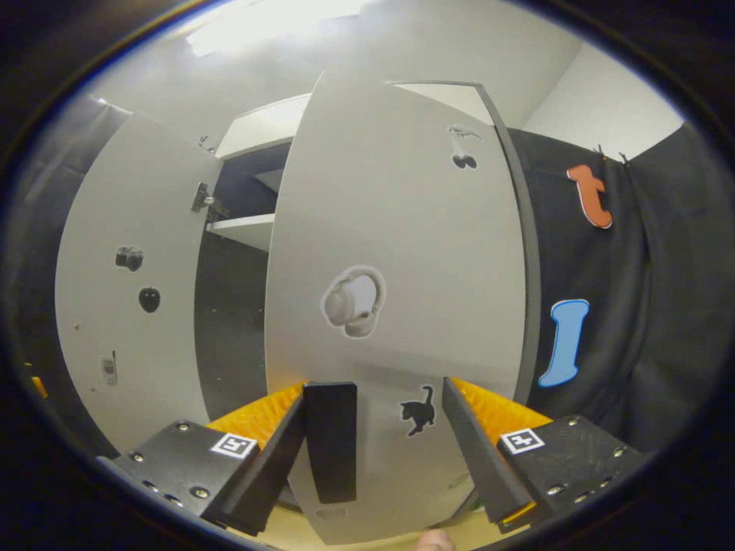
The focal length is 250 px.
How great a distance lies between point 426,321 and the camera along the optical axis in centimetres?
17.7

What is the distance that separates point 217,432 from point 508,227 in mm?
296

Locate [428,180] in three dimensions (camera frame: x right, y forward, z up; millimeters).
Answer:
(52, 194, 94)

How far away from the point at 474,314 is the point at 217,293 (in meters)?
0.459

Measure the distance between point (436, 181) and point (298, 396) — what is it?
0.215m

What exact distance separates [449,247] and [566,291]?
615 millimetres

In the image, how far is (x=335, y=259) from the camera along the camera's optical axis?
0.526 ft

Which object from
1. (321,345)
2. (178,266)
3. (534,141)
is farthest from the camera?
(534,141)

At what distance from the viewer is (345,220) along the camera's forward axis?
0.165 meters

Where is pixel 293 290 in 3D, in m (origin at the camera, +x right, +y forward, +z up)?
(-0.046, 0.149, -0.010)

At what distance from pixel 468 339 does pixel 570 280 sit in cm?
61.1

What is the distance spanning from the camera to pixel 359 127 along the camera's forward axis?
178mm

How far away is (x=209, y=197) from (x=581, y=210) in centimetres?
98.0

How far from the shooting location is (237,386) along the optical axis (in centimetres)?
46.4

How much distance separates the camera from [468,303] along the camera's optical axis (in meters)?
0.192

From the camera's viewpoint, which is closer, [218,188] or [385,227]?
[385,227]

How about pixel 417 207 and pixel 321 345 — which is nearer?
pixel 321 345

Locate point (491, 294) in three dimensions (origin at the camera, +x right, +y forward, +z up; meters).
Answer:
(0.113, 0.203, -0.019)

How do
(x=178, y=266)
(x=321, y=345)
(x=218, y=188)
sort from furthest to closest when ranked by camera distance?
1. (x=218, y=188)
2. (x=178, y=266)
3. (x=321, y=345)

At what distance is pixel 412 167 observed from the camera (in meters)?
0.190

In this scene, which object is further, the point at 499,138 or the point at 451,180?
the point at 499,138

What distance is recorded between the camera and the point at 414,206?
0.185 m

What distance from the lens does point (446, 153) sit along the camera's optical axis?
0.682ft
